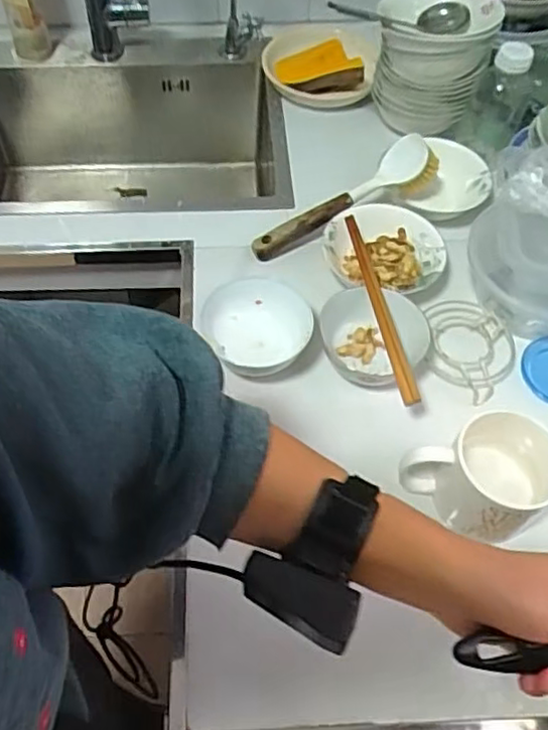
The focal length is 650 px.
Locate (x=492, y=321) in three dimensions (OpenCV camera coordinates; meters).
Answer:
(0.236, -0.048, 0.717)

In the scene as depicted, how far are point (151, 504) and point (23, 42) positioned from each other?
0.847m

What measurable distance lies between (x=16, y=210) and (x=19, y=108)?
0.312 m

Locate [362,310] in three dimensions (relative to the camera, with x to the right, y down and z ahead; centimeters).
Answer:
(9.4, -5.9, 70.0)

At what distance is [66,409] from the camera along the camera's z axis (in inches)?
12.47

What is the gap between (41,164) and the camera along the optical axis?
1082 millimetres

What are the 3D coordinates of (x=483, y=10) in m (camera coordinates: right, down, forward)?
(0.257, -0.438, 0.799)

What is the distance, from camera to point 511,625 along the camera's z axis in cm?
37.6

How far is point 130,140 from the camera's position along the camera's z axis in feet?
3.459

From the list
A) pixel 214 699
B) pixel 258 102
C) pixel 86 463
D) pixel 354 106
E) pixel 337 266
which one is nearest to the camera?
pixel 86 463

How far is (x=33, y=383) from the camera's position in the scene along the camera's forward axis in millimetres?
298

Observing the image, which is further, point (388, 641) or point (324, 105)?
point (324, 105)

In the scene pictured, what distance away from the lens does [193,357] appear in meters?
0.393

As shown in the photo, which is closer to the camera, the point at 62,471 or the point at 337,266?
the point at 62,471

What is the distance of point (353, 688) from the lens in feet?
1.742

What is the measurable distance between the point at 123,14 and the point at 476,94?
19.96 inches

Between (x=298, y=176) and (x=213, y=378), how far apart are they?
776 mm

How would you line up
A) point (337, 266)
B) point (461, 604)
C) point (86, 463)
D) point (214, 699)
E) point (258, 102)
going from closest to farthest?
1. point (86, 463)
2. point (461, 604)
3. point (214, 699)
4. point (337, 266)
5. point (258, 102)

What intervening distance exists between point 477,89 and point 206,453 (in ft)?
2.137

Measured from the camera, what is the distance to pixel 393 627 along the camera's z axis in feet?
1.805

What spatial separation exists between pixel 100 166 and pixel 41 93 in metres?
0.152

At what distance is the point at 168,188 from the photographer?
3.631 ft

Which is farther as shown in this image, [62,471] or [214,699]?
[214,699]
